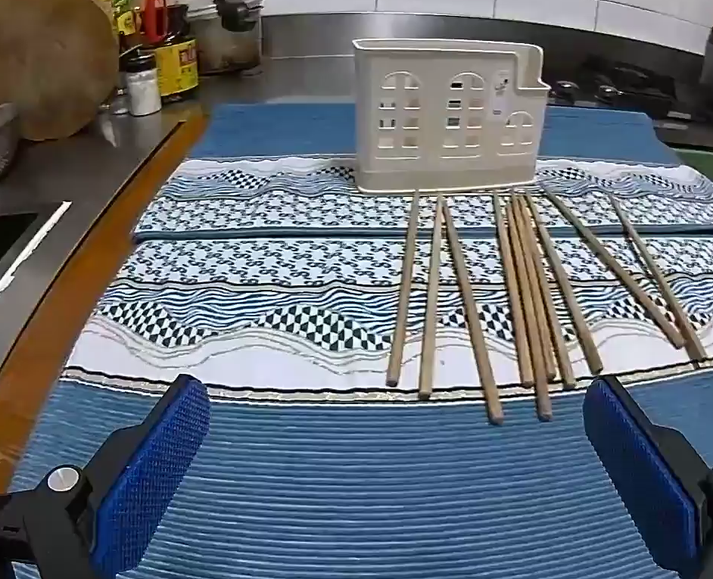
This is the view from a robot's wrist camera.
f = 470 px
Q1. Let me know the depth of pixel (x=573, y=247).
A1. Roughly 14.8 inches from the viewpoint.

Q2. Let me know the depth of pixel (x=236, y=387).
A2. Roughly 10.6 inches from the viewpoint.

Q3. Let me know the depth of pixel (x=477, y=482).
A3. Roughly 8.6 inches from the viewpoint.

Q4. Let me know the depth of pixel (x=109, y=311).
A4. Roughly 12.5 inches from the viewpoint.

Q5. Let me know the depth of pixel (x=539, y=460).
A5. Roughly 8.9 inches from the viewpoint.

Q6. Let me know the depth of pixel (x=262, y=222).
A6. Roughly 15.8 inches from the viewpoint.

